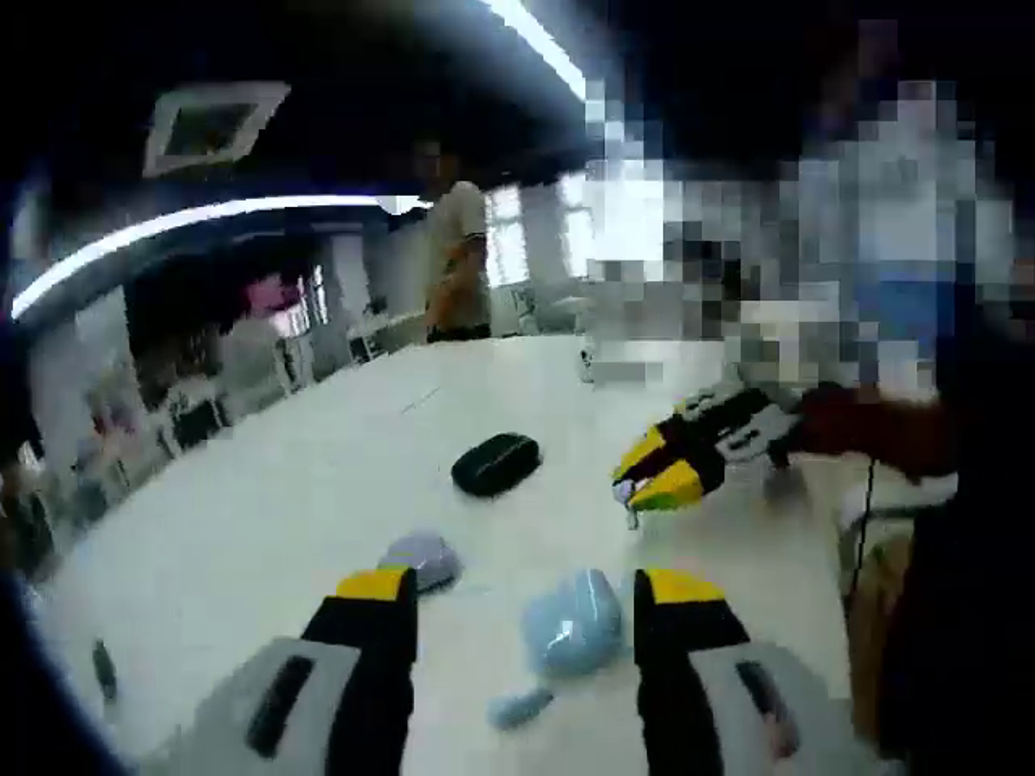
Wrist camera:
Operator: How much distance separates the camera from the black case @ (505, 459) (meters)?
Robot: 0.291
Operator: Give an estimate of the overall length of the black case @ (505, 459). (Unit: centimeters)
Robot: 8.0
